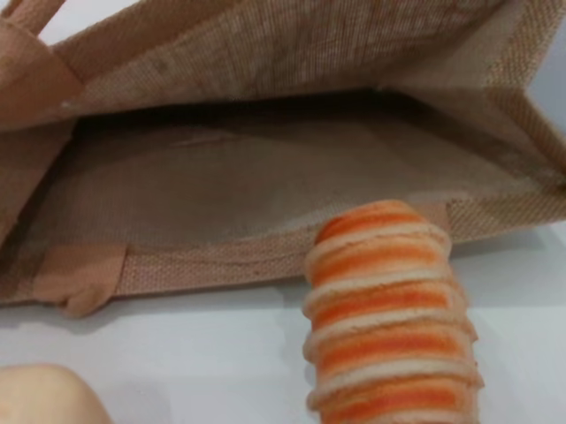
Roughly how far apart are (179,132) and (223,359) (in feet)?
0.508

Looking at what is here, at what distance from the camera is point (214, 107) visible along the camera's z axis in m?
0.339

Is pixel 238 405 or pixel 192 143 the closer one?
pixel 238 405

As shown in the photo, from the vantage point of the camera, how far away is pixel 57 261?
9.96 inches

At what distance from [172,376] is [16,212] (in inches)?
4.59

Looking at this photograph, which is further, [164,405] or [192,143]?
[192,143]

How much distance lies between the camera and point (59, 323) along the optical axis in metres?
0.233

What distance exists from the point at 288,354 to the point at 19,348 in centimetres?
11.0

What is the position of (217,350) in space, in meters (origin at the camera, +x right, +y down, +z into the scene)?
(-0.030, 0.058, 0.228)

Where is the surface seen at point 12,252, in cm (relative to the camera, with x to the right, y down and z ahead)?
(-13.1, 1.8, 25.6)

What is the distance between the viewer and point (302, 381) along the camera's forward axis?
0.718 feet

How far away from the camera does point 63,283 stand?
24.3 cm

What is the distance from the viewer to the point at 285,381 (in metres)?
0.218

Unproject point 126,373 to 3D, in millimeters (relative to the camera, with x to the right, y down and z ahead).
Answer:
(-65, 64, 216)

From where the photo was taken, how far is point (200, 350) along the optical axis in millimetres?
227

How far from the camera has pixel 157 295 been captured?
0.816 ft

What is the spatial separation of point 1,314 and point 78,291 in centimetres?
3.3

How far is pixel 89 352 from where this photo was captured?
0.222m

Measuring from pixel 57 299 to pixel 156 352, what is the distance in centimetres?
5.2

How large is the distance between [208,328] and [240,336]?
1.5 cm
